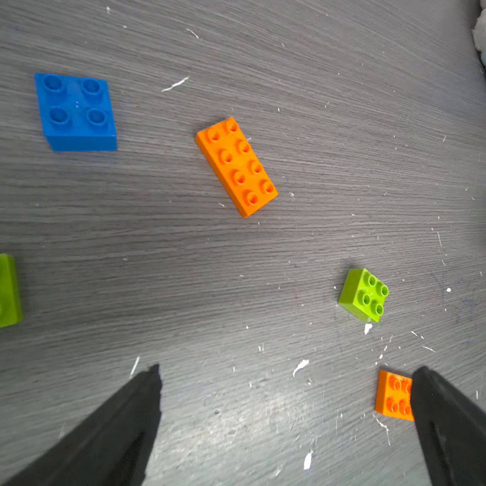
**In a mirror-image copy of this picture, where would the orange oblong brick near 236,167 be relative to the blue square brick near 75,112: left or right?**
left

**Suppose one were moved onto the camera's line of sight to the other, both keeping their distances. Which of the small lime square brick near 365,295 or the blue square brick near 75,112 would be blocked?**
the small lime square brick

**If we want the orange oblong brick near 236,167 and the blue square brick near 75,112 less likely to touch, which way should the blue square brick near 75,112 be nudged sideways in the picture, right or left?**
left

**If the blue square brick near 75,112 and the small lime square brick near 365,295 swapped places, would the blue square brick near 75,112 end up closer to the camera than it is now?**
no

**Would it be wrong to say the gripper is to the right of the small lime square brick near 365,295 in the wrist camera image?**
yes

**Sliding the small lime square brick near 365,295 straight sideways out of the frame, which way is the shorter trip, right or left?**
right

